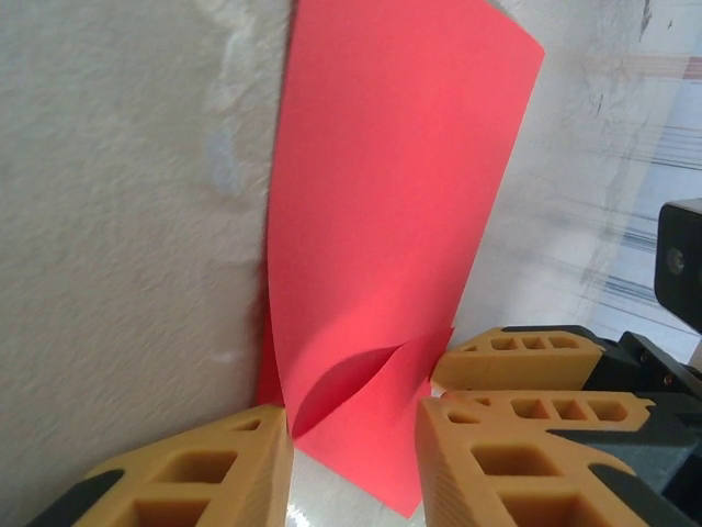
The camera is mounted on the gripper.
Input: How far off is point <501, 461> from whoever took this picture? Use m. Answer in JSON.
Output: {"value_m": 0.072}
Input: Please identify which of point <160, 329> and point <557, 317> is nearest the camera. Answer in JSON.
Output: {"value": "point <160, 329>"}
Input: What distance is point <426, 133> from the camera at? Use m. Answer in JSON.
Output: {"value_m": 0.112}
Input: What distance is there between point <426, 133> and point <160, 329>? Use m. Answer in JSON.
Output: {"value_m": 0.080}
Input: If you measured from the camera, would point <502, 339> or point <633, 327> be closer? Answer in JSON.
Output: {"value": "point <502, 339>"}
